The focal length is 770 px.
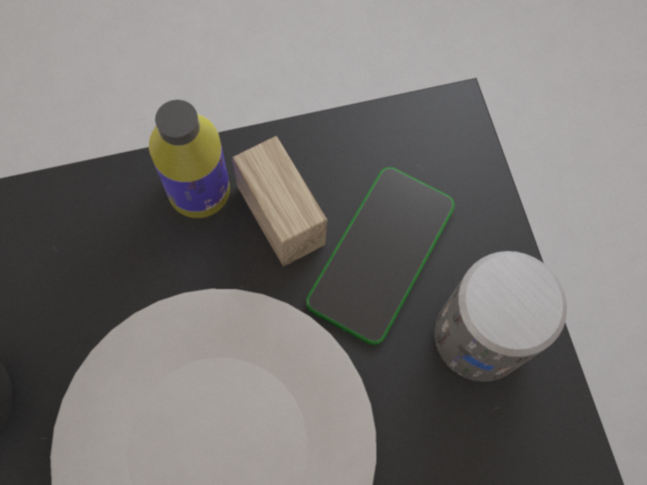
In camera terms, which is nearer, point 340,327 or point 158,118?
point 158,118

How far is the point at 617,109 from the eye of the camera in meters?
1.450

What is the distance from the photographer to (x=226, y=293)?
1.993 feet

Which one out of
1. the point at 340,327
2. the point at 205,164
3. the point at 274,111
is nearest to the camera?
the point at 205,164

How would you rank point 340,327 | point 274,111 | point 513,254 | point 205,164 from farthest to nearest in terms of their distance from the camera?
point 274,111 → point 340,327 → point 205,164 → point 513,254

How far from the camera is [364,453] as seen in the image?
0.572 metres

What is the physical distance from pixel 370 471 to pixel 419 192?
0.234 metres

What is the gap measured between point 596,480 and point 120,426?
366 millimetres

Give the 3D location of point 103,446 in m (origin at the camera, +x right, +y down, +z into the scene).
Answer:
(-0.166, 0.153, 0.580)

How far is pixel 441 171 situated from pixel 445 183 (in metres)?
0.012

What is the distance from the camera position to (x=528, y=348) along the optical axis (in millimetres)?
512

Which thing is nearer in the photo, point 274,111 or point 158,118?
point 158,118

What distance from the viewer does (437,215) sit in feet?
2.137

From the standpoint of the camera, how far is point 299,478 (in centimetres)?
58.2

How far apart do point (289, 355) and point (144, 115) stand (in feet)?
3.038

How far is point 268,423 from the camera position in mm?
595

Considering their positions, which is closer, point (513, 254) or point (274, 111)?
point (513, 254)

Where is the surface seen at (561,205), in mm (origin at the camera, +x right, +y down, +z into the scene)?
(426, -66, 1382)

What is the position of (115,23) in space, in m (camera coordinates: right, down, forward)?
(-0.400, -0.420, 1.484)

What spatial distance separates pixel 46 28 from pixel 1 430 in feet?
3.559

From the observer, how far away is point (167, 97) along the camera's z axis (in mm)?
1434

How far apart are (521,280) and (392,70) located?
1.002m

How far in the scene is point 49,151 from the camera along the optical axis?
1.391m
